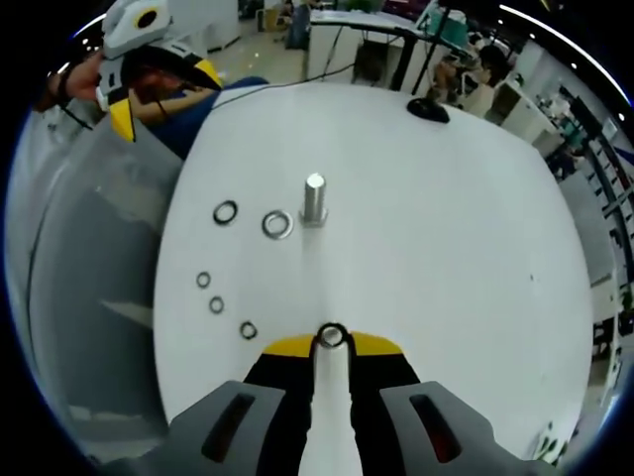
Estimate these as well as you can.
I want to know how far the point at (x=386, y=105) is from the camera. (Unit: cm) It's about 36.6 centimeters away.
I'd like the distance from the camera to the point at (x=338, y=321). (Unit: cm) Somewhere near 20.0 centimeters.
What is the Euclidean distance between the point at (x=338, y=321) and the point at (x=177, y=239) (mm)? Roughly 218 millimeters.
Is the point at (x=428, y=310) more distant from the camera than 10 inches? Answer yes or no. No
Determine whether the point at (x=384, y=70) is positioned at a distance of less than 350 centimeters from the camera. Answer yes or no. Yes
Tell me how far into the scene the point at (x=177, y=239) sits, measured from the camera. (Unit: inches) 8.7 inches or so.
